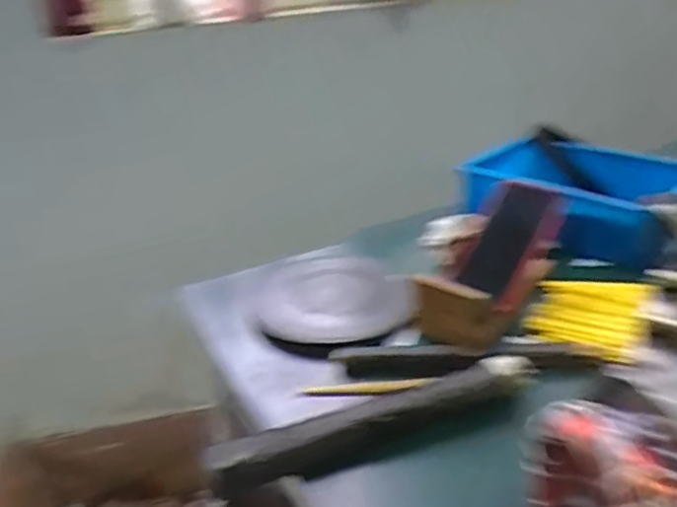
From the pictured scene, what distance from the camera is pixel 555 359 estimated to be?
1.879ft

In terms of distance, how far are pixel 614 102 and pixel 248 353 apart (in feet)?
5.278

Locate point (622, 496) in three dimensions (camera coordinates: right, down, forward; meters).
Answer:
(0.143, 0.123, 0.310)

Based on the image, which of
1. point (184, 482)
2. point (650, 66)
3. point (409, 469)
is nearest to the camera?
point (409, 469)

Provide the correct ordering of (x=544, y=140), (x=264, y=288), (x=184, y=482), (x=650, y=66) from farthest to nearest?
(x=650, y=66) > (x=184, y=482) > (x=544, y=140) > (x=264, y=288)

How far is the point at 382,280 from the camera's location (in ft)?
2.479

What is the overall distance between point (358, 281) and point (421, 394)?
0.238m

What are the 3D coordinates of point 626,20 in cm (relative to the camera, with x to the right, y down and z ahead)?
(78.7, -63.9, 168.0)

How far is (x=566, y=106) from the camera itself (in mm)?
1815

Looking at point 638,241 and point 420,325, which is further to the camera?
point 638,241

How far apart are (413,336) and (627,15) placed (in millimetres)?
1432

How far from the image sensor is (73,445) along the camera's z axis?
3.285ft

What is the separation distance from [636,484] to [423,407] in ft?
0.760

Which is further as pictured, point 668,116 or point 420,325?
point 668,116

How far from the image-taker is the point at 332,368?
613mm

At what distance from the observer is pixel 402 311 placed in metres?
0.676

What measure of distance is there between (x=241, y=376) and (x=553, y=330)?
1.064ft

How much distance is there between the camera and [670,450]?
1.070 ft

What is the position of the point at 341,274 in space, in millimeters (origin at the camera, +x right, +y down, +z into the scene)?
(4, 26, 766)

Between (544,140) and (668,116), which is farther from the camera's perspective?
(668,116)

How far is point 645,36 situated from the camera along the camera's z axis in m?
1.730

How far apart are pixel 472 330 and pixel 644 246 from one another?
307mm

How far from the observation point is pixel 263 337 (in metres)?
0.647
